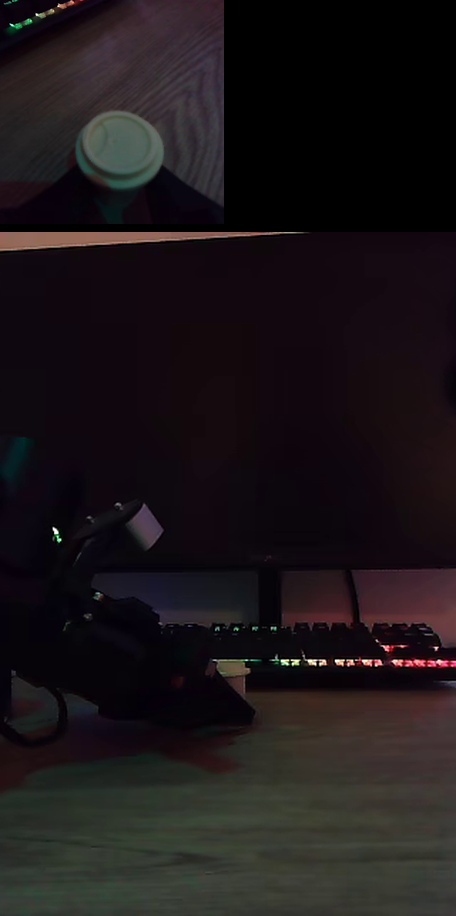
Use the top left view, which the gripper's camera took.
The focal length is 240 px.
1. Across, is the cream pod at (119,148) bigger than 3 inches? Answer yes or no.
No
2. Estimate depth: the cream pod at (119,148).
97 millimeters
